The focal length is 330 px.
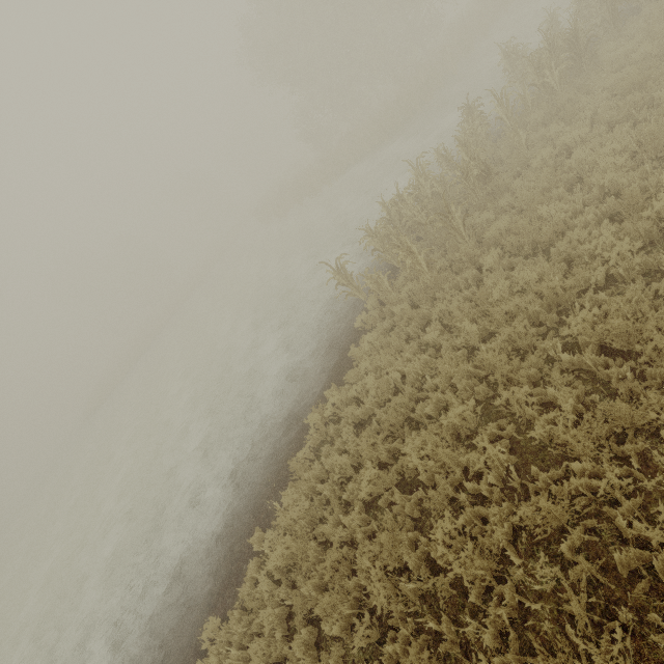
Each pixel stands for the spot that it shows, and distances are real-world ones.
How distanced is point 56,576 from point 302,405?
1625 centimetres

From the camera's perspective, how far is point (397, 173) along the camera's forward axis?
17.7 metres

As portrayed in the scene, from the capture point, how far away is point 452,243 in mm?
8523

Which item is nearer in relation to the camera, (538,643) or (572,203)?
(538,643)

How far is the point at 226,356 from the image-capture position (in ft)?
60.7

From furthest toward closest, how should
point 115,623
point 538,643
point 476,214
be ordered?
point 115,623 > point 476,214 > point 538,643

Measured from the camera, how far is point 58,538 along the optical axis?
19.1 meters

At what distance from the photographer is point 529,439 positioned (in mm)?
5082

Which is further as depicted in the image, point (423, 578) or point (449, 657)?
point (423, 578)

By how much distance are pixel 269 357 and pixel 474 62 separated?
74.1ft

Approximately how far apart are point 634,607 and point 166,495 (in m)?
13.8

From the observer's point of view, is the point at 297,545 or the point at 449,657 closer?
the point at 449,657

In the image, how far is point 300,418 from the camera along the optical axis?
31.6 ft

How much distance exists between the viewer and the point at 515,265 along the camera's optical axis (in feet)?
24.6

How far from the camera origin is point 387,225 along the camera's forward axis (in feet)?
33.4

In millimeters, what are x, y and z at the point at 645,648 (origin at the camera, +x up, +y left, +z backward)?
(-3069, -3039, -3215)

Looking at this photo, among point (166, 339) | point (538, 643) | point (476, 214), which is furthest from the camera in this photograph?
point (166, 339)

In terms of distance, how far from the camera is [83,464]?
26562 millimetres

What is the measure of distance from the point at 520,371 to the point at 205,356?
19817mm

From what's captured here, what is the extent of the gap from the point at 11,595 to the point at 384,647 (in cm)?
2550

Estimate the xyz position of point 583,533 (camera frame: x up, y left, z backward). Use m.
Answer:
(-2.43, -3.03, -4.00)
